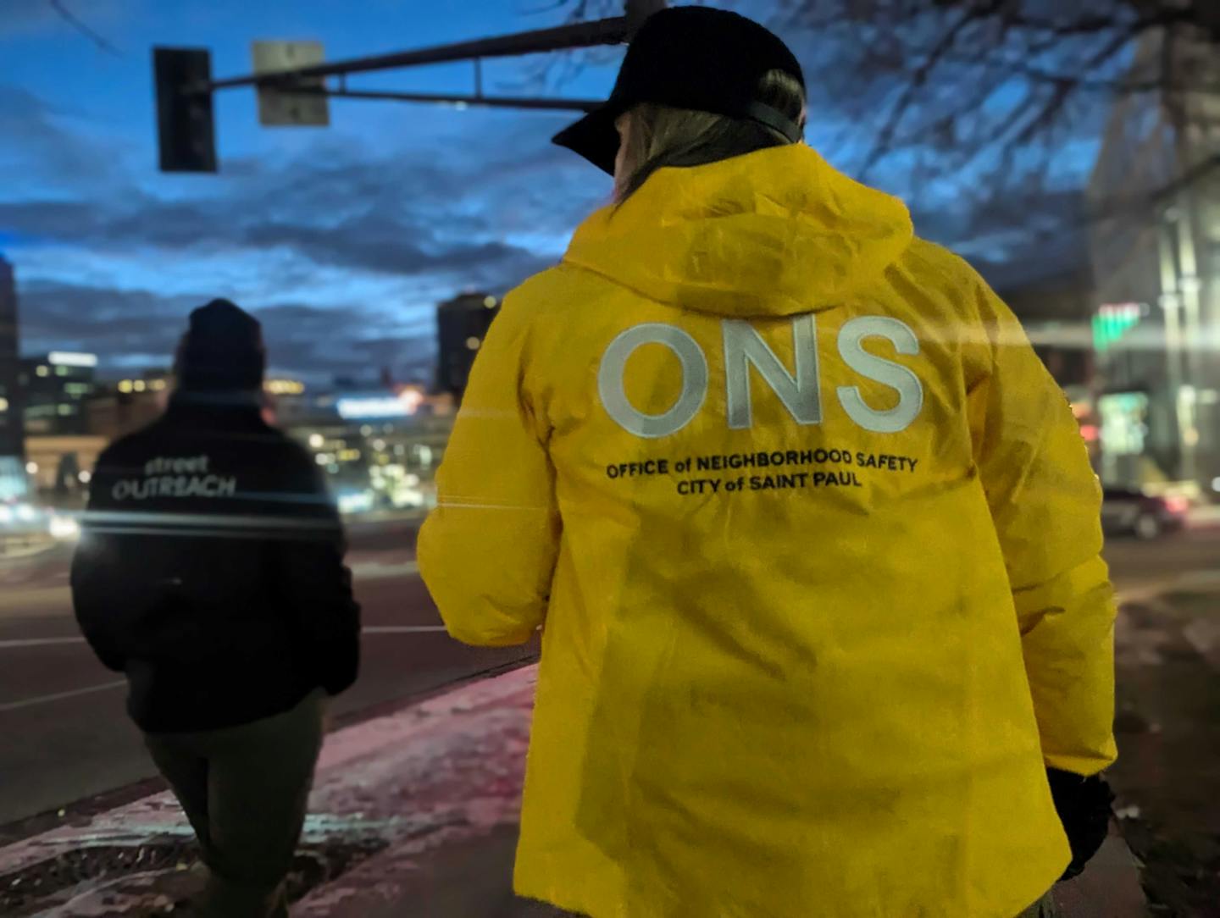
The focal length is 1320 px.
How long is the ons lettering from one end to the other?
0.30 m
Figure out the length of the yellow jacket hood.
0.33 m
